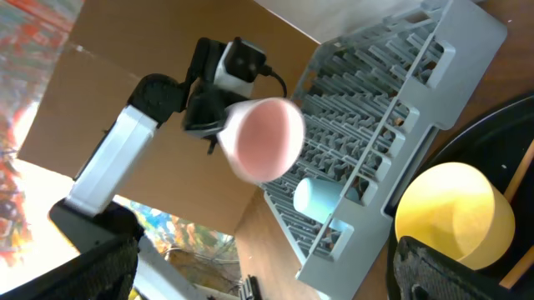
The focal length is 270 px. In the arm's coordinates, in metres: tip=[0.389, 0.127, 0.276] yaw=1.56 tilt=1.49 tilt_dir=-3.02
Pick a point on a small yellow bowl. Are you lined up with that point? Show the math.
Small yellow bowl: pixel (455, 213)
Spot straight below the gripper: below the picture
Error right in the picture: about -0.017 m
Error up in the picture: about 0.170 m
Picture right, in the arm's axes = (cos(yaw), sin(yaw)) = (cos(1.56), sin(1.56)) = (0.011, 1.000)
Picture up, in the arm's axes = (-sin(yaw), cos(yaw)) = (-1.000, 0.011)
Move = error right * picture right + error up * picture up = -0.017 * (0.011, 1.000) + 0.170 * (-1.000, 0.011) = (-0.170, -0.015) m
New position = tip + move = (0.389, 0.127) + (-0.170, -0.015) = (0.219, 0.112) m
Distance to move = sqrt((-0.170)^2 + (-0.015)^2) = 0.171 m
Lined up (within 0.02 m)? 0.171 >= 0.02, so no
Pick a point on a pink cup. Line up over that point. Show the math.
Pink cup: pixel (260, 137)
Spot straight below the gripper: below the picture
Error right in the picture: about -0.067 m
Error up in the picture: about 0.203 m
Picture right, in the arm's axes = (cos(yaw), sin(yaw)) = (cos(1.56), sin(1.56)) = (0.011, 1.000)
Picture up, in the arm's axes = (-sin(yaw), cos(yaw)) = (-1.000, 0.011)
Move = error right * picture right + error up * picture up = -0.067 * (0.011, 1.000) + 0.203 * (-1.000, 0.011) = (-0.204, -0.065) m
New position = tip + move = (0.389, 0.127) + (-0.204, -0.065) = (0.185, 0.062) m
Distance to move = sqrt((-0.204)^2 + (-0.065)^2) = 0.214 m
Lined up already (within 0.02 m)? 0.214 >= 0.02, so no
